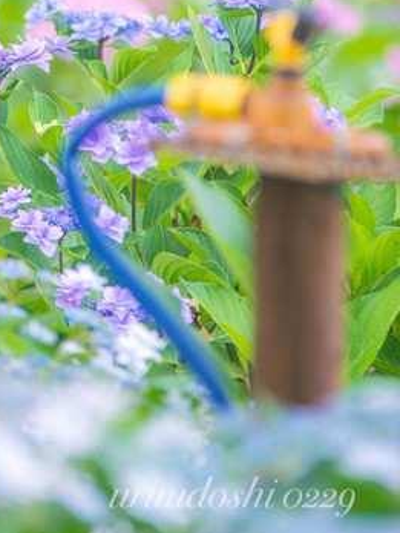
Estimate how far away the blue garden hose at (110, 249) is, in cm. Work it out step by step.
Edge pixels: (152, 85), (221, 410)
Actual size: about 25.2 cm
Apparent size = sqrt((221 - 152)^2 + (410 - 85)^2) = 332 px
Focal length: about 3800 px
Depth = focal length * actual size / apparent size = 3800 * 25.2 / 332 = 288.4 cm
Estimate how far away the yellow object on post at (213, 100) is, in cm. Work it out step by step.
Edge pixels: (165, 90), (247, 97)
Actual size: about 6.1 cm
Apparent size = sqrt((247 - 165)^2 + (97 - 90)^2) = 82 px
Depth = focal length * actual size / apparent size = 3800 * 6.1 / 82 = 282.7 cm
